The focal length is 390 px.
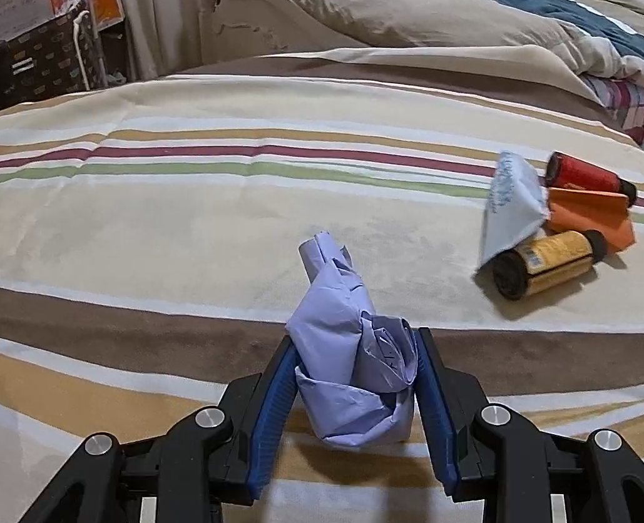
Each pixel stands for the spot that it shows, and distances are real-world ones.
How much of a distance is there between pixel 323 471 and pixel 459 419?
2.27 inches

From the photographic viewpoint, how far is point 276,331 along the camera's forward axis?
14.7cm

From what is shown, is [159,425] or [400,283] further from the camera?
[400,283]

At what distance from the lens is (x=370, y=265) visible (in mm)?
170

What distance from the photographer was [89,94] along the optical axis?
288mm

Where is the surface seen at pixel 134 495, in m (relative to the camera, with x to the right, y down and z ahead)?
(-0.042, 0.051, 0.065)

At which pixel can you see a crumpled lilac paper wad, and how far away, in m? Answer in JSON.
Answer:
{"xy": [350, 361], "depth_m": 0.105}

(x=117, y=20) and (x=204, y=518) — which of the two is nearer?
(x=204, y=518)

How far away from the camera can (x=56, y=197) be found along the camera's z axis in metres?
0.20

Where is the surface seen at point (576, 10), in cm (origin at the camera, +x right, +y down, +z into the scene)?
(90.2, -90.7, 93.4)

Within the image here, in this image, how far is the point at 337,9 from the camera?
0.50 meters

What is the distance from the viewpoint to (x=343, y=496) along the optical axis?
10.7 centimetres

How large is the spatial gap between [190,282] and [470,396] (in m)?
0.12

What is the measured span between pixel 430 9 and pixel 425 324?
1.482 feet

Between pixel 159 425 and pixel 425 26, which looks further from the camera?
pixel 425 26

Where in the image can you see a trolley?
[0, 17]

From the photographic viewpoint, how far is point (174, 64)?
5.212 ft

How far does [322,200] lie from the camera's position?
198mm

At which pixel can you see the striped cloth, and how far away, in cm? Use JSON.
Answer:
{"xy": [100, 230], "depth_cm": 18.0}

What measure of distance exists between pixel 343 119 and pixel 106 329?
0.20 m
